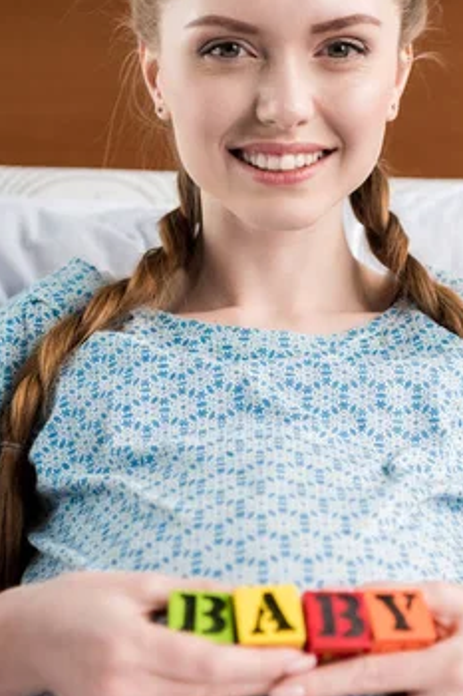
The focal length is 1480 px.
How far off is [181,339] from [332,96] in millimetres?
228

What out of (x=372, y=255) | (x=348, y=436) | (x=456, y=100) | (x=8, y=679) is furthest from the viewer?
(x=456, y=100)

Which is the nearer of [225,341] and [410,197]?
[225,341]

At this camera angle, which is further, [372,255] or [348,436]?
[372,255]

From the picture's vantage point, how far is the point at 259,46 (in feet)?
3.68

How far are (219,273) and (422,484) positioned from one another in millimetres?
291

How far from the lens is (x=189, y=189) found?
132 centimetres

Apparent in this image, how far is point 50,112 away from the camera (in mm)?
1935

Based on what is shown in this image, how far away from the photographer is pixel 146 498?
1.05m

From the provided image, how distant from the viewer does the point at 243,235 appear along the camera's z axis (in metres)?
1.25

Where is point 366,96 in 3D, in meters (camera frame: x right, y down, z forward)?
(0.10, -0.19, 1.14)

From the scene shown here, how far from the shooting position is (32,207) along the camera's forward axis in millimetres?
1545

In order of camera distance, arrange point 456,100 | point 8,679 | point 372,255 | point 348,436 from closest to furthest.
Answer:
1. point 8,679
2. point 348,436
3. point 372,255
4. point 456,100

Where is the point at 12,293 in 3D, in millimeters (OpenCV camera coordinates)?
(-211, -53, 1434)

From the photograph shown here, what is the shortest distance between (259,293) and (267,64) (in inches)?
8.3

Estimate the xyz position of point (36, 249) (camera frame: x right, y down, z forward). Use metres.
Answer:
(-0.19, -0.10, 1.48)

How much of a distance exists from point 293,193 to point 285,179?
1 cm

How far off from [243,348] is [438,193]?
492 mm

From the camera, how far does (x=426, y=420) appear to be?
3.72ft

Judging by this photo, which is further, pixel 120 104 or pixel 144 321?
pixel 120 104

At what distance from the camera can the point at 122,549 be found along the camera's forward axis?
3.38 feet

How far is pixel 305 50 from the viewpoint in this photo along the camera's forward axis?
112 cm

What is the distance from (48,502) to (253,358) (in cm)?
20
